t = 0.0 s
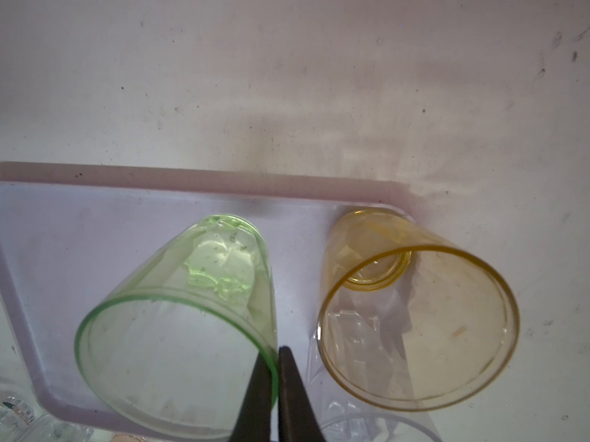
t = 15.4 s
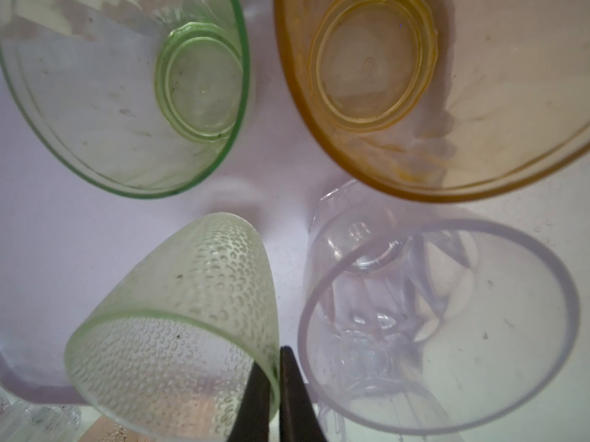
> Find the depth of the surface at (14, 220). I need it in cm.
Approx. 16.3cm.
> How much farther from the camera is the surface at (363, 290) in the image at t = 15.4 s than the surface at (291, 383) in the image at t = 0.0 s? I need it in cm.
11.1cm.
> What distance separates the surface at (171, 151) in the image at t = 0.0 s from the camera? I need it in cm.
Approx. 18.3cm.
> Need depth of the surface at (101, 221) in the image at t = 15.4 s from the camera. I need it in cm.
Approx. 16.4cm.
